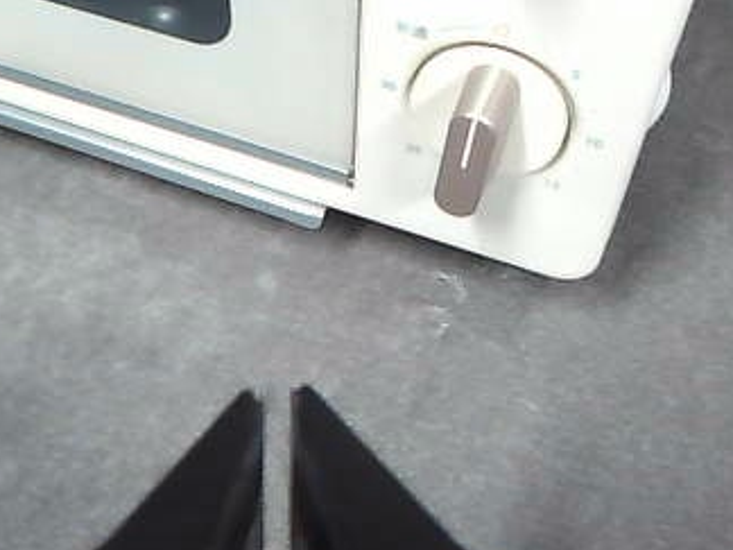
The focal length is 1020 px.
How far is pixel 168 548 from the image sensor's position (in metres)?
0.084

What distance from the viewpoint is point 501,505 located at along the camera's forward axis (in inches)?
10.12

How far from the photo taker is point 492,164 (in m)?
0.217

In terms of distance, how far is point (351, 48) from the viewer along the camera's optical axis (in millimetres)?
231

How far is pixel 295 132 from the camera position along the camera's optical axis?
0.862ft

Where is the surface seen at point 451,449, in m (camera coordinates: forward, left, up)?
(0.265, -0.021, -0.043)

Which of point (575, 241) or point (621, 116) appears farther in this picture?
point (575, 241)

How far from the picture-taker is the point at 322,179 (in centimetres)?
27.2

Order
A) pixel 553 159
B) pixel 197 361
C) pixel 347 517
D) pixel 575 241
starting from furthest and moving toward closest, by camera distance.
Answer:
pixel 197 361 → pixel 575 241 → pixel 553 159 → pixel 347 517

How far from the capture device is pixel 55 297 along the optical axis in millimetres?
286

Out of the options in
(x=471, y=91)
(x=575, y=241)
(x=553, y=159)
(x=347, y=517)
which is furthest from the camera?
(x=575, y=241)

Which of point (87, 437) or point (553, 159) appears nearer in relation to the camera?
point (553, 159)

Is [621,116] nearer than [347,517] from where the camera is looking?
No

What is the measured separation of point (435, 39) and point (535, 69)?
0.022 meters

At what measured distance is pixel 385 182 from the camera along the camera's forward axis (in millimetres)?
259

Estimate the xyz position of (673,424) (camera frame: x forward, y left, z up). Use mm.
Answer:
(273, -77, -37)

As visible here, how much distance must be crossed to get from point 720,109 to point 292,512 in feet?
0.901

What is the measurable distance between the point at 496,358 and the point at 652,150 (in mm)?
96

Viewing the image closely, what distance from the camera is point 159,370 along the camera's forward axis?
27.4 centimetres

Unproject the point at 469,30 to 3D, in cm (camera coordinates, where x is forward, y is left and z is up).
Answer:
(21.1, -2.1, 5.1)

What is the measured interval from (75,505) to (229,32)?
0.399 feet

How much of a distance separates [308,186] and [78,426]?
0.285ft

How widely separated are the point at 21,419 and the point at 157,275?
0.056m
